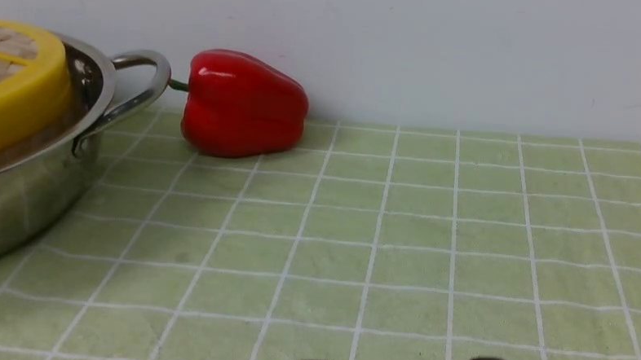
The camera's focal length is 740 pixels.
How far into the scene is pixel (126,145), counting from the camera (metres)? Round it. 0.56
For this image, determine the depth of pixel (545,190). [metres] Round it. 0.48
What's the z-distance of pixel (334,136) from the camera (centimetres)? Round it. 56
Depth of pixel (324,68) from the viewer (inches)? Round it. 22
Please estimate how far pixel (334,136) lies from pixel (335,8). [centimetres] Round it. 9
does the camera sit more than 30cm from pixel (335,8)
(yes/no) yes
